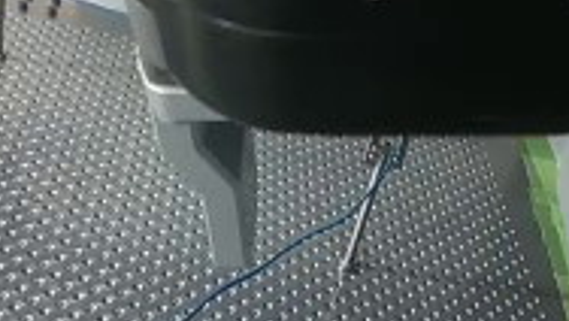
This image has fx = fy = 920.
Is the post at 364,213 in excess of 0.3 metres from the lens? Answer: yes
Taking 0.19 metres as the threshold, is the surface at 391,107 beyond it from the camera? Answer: no
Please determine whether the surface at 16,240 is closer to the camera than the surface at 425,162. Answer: yes
